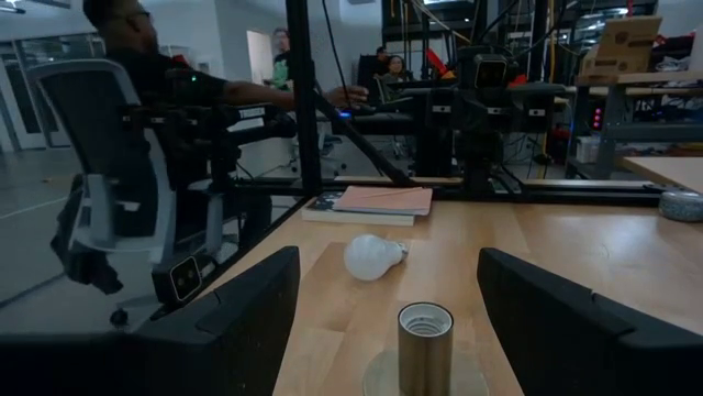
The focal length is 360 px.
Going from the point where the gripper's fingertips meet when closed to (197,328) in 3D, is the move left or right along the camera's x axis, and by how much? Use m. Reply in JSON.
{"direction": "left", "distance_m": 0.037}

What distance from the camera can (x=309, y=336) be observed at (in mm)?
376

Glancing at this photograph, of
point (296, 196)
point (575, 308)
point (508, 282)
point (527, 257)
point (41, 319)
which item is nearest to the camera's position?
point (575, 308)

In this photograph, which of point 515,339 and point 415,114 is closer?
point 515,339

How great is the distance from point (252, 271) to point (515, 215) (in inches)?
25.27

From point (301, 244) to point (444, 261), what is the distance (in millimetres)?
227

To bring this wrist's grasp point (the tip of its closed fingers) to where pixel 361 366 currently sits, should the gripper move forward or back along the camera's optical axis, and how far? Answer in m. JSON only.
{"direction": "forward", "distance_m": 0.223}

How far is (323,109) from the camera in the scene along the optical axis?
77.1 centimetres

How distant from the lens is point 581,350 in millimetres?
65

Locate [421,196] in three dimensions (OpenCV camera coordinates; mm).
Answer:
(134, -7, 715)

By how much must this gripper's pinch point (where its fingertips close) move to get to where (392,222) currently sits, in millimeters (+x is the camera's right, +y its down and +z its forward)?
(59, 23, 534)

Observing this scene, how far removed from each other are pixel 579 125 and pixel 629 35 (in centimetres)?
92.7

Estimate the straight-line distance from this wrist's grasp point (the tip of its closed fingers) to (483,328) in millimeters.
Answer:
312

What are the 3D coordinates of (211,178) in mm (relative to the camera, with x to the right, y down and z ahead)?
(-363, -53, 909)

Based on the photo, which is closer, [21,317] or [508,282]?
[508,282]

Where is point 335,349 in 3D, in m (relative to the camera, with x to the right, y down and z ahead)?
(-0.018, 0.149, 0.356)

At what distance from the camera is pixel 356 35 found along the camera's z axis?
4.363m

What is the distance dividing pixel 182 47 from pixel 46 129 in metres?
2.010

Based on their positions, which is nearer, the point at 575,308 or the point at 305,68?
the point at 575,308

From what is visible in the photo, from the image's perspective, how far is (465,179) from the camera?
0.745 m

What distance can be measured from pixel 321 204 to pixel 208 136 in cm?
34.8

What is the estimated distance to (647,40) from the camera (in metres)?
1.885

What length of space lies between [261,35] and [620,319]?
5.655 meters

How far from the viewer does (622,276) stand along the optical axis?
1.448 feet

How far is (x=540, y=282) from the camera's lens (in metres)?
0.080

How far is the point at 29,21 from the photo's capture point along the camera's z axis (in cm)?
422.3

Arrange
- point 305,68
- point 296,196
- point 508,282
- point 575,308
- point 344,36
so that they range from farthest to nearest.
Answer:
point 344,36 → point 296,196 → point 305,68 → point 508,282 → point 575,308
